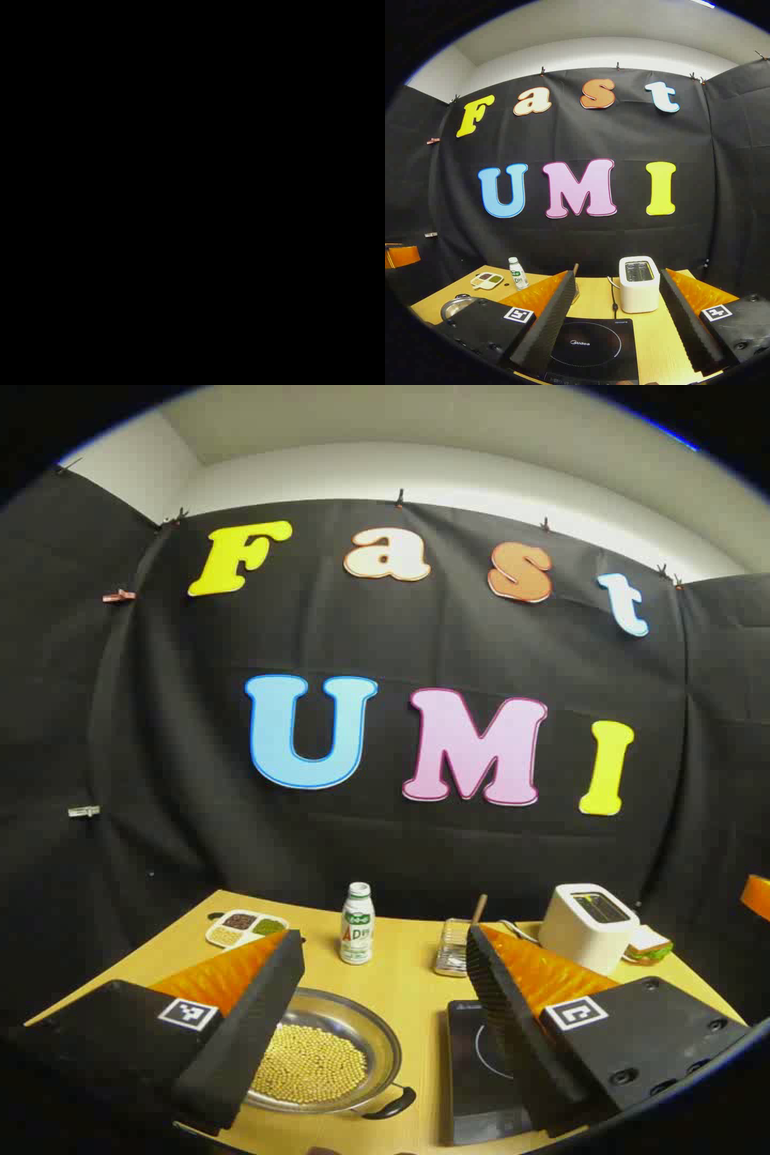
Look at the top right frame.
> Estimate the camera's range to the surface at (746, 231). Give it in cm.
~50.6 centimeters
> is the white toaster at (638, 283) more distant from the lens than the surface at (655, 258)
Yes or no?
no
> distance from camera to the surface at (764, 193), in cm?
~41.9 centimeters
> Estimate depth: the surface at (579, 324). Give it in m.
~0.355 meters
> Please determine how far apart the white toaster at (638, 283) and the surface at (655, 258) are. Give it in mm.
~498 millimeters
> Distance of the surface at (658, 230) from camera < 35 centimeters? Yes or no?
no
